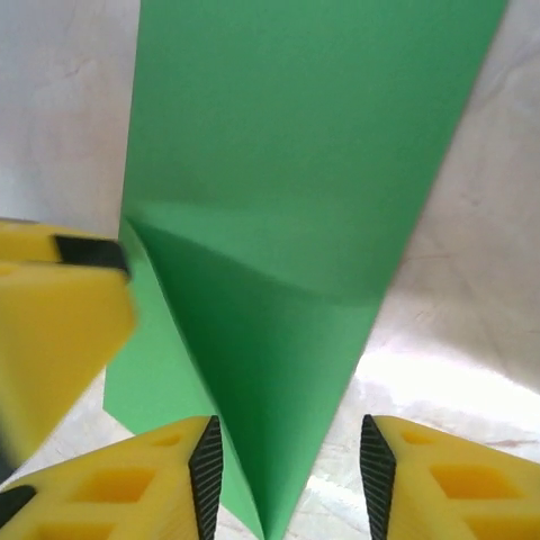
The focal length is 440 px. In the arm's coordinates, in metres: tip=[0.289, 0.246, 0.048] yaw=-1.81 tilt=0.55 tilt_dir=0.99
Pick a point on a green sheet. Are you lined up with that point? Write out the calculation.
Green sheet: at (293, 126)
Going straight down, the gripper lands at: (358, 361)
Error right in the picture ≈ -0.019 m
Error up in the picture ≈ 0.064 m
Picture right, in the arm's axes = (cos(yaw), sin(yaw)) = (cos(-1.81), sin(-1.81)) = (-0.237, -0.972)
Picture up, in the arm's axes = (-sin(yaw), cos(yaw)) = (0.972, -0.237)
Move = error right × picture right + error up × picture up = -0.019 × (-0.237, -0.972) + 0.064 × (0.972, -0.237) = (0.067, 0.003) m
Goal = tip + move = (0.289, 0.246) + (0.067, 0.003) = (0.356, 0.249) m
Distance to move = √(0.067² + 0.003²) = 0.067 m
Lined up (within 0.02 m)? 0.067 ≥ 0.02, so no
